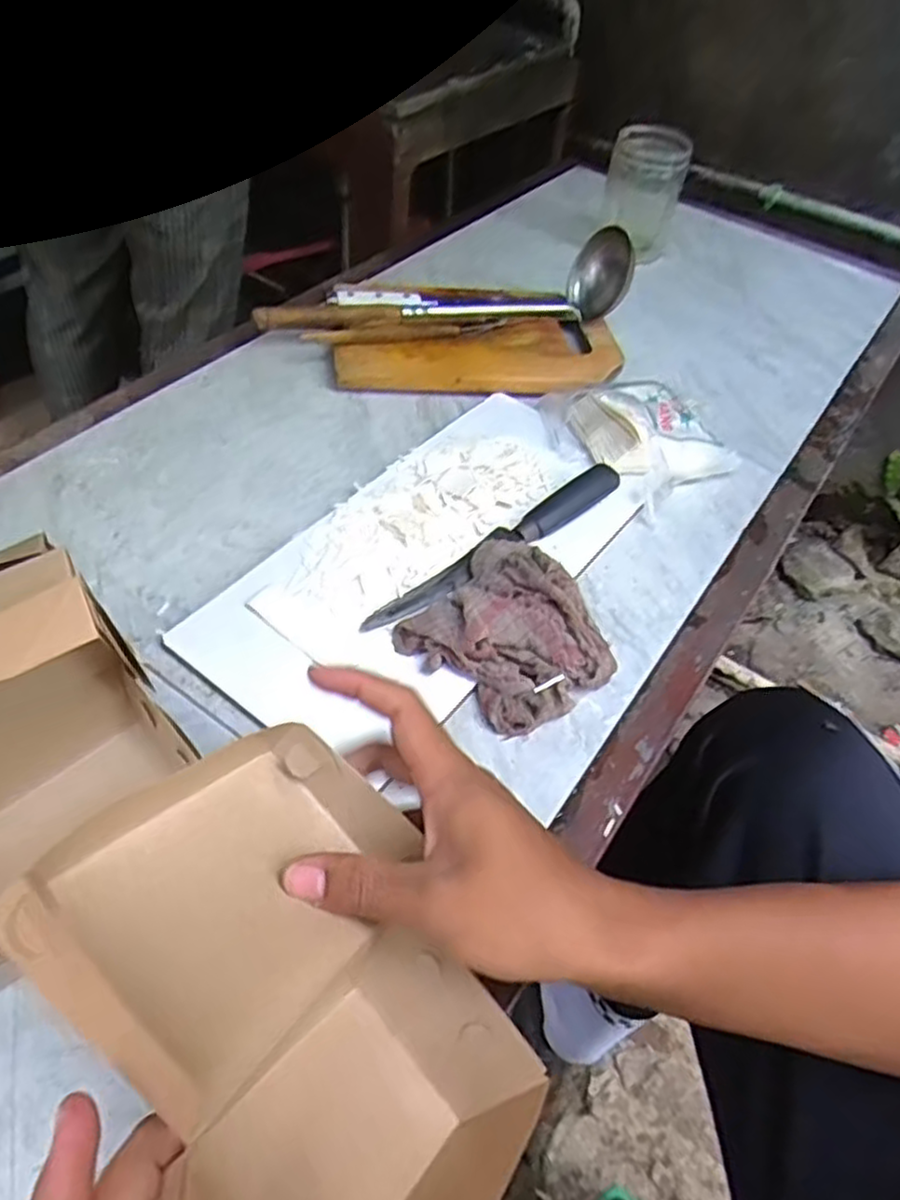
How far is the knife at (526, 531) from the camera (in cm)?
56.4
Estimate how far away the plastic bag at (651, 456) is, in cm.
66.2
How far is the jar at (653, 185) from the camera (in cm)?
89.5
